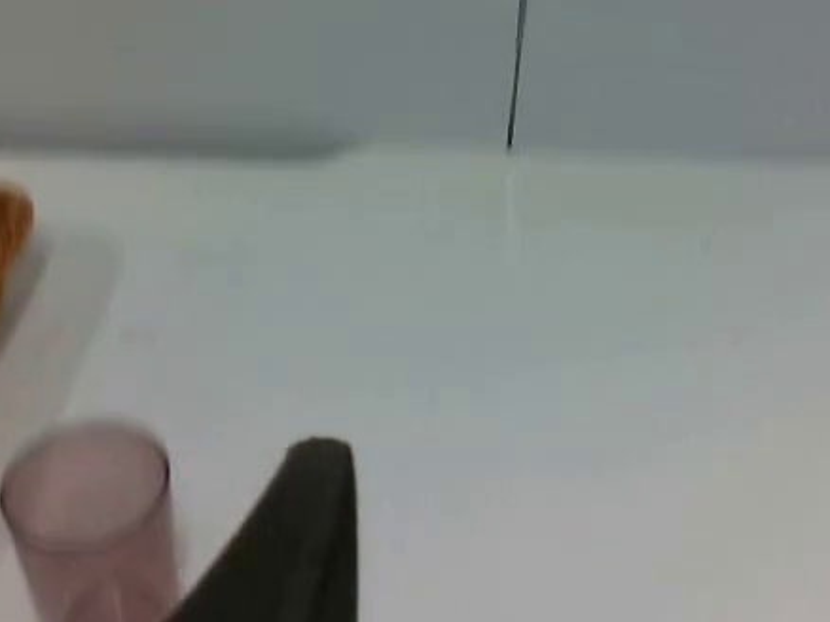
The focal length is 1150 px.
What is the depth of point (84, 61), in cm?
85.6
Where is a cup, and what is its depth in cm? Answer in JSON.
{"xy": [88, 488], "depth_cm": 52.8}
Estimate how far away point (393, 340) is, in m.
0.707
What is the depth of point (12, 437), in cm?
63.1
